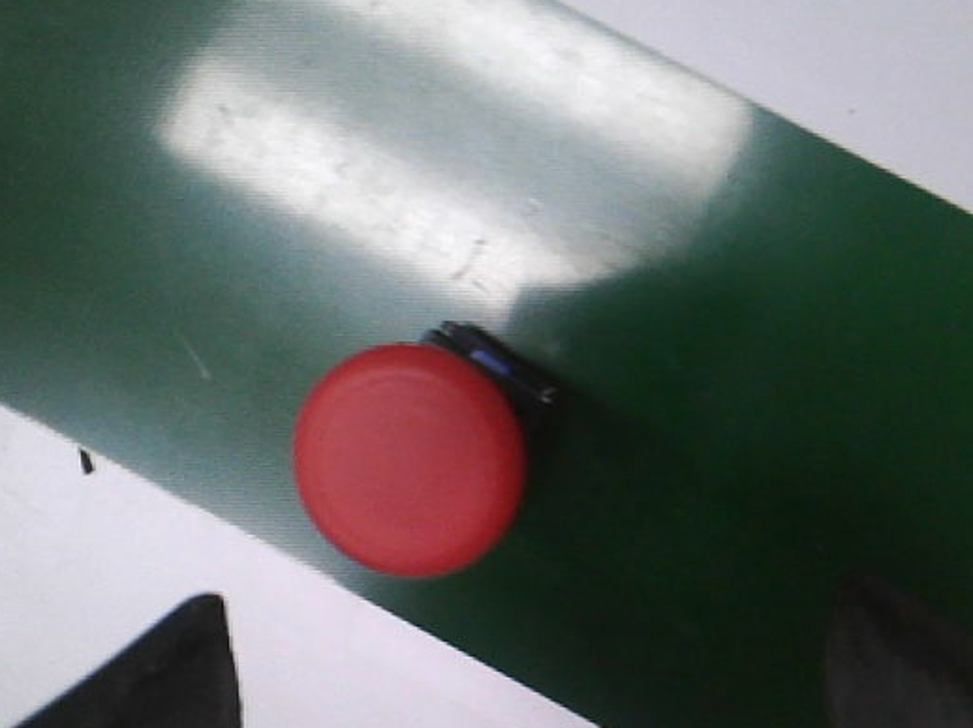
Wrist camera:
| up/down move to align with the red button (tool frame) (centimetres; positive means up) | +1.2 |
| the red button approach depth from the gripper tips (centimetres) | 3.8 |
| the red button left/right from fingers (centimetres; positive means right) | -2.0 |
